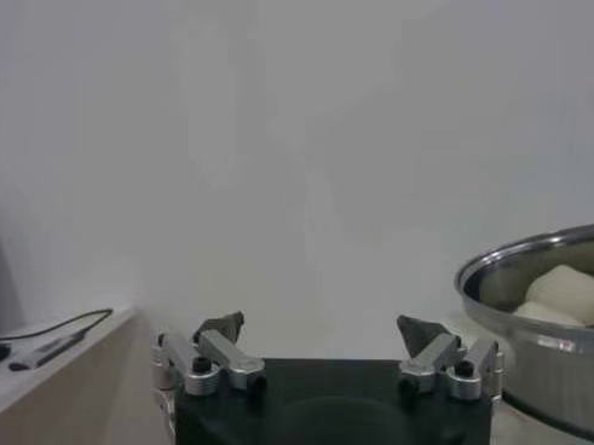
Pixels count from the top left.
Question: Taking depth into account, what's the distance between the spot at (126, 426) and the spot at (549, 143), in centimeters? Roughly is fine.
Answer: Around 87 centimeters.

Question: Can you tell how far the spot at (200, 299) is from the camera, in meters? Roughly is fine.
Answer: Roughly 0.69 meters.

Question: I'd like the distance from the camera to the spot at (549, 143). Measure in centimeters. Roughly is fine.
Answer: 61 centimeters.

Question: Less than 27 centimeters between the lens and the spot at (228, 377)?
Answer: Yes.

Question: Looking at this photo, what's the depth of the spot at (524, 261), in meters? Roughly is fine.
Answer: Its depth is about 0.43 meters.

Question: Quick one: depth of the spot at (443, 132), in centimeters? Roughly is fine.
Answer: Close to 62 centimeters.

